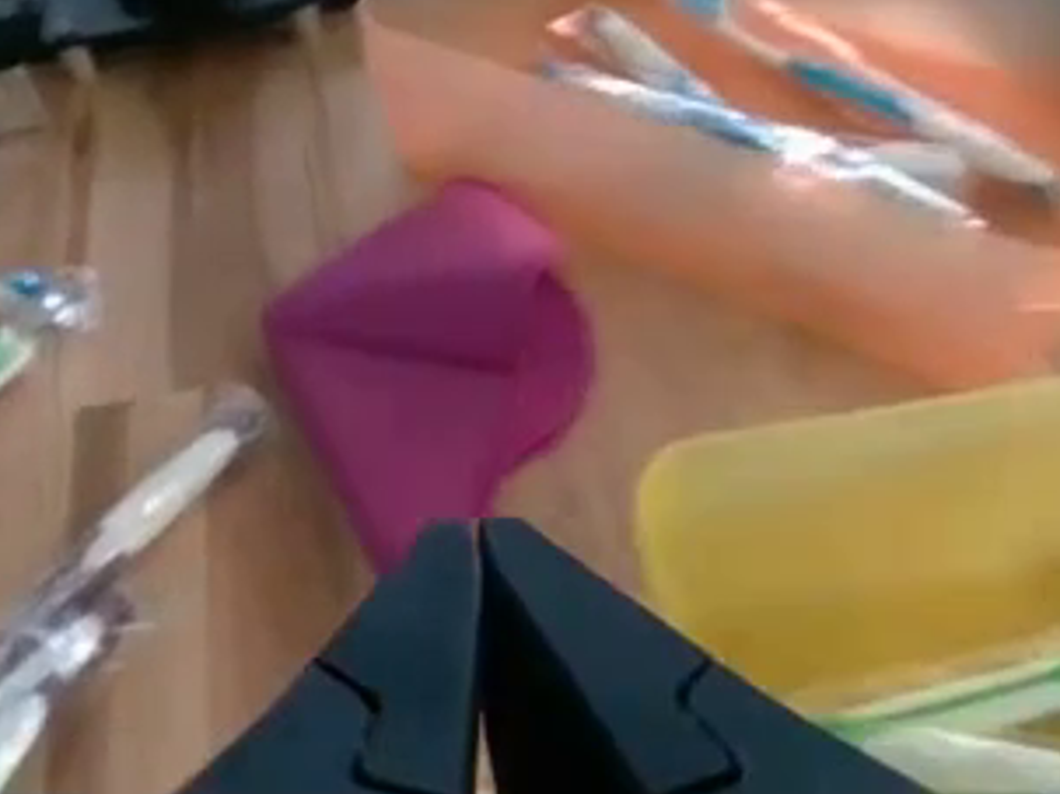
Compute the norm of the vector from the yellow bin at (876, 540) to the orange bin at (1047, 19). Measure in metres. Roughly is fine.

0.26 m

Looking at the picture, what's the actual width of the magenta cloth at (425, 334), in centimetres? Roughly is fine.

9 cm

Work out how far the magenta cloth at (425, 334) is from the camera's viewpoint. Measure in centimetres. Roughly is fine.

36 cm

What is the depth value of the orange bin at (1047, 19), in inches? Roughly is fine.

17 in

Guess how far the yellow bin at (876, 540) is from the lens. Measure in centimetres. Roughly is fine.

29 cm

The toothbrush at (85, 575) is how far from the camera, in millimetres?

328 mm

